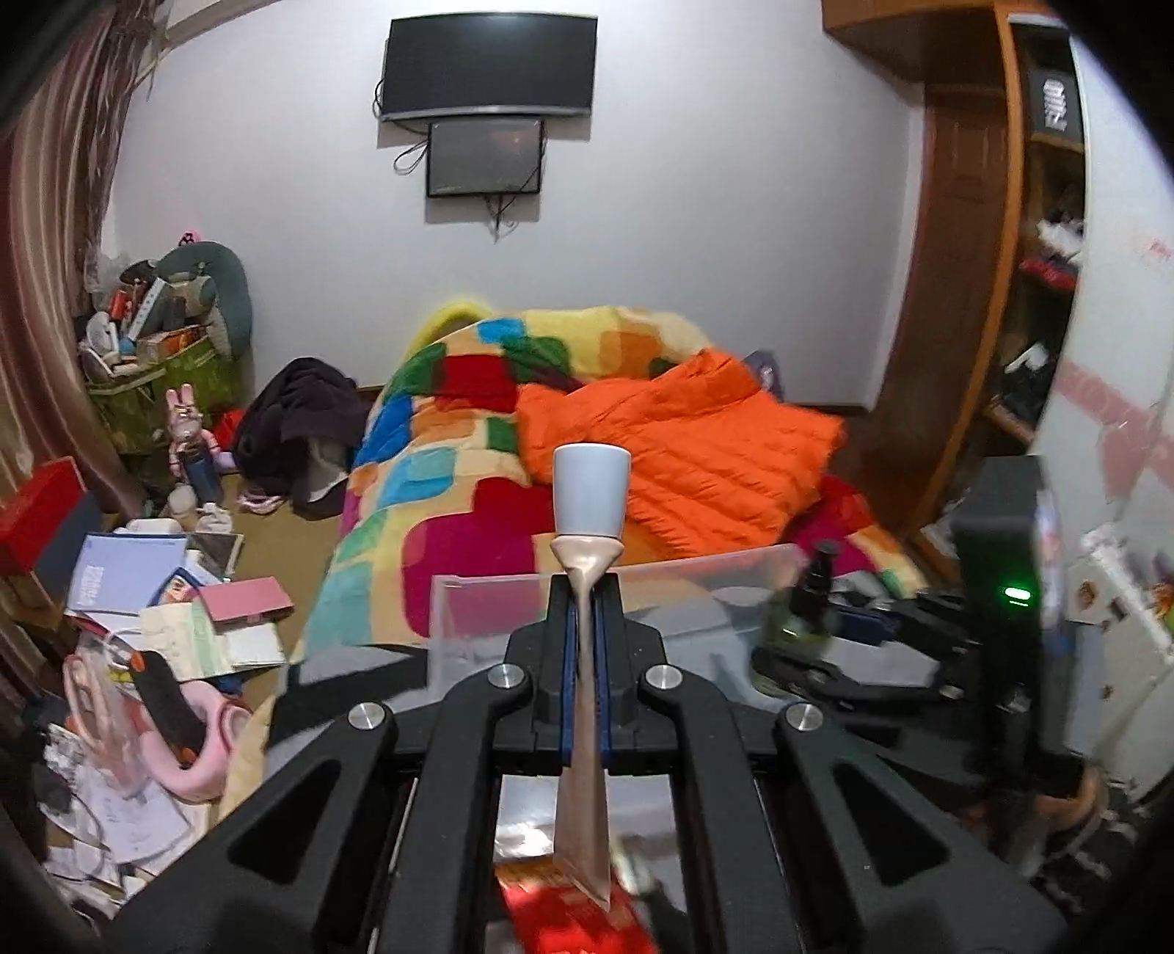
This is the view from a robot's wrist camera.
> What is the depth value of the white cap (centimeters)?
12.2 cm
